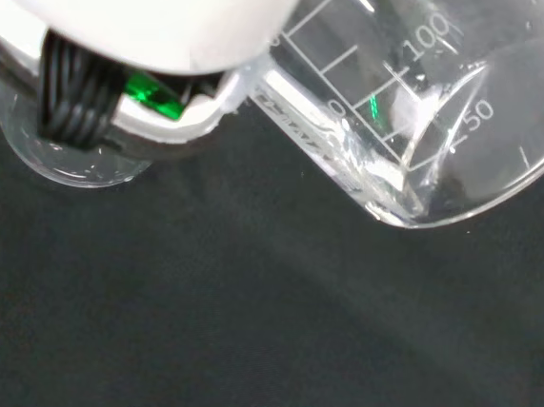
Q1. I want to know how far point (331, 293) is from the camera. Measure in centimeters. Round it. Tell me briefly.
A1. Point (331, 293) sits about 26 centimeters away.

Q2. What's the spatial distance between point (445, 300) and point (39, 331) (centimeters)? Round it. Tell me briefly.
A2. roughly 18 centimeters

Q3. closer one? point (39, 331) / point (307, 271)
Tell me briefly.
A3. I'd say point (39, 331).

Q4. Report the depth value at point (308, 264). Measure in centimeters. Round it. Tell me briefly.
A4. 26 centimeters.

Q5. I'd like the distance from the camera to point (43, 185). Measure in centimeters. Round it. Tell me briefly.
A5. Roughly 23 centimeters.

Q6. distance from camera to point (445, 300) (centimeters)? Round it. Tell me briefly.
A6. Its depth is about 28 centimeters.

Q7. Distance of point (293, 292) from the lens (centimeters)? Round it. Tell me briefly.
A7. That's 25 centimeters.

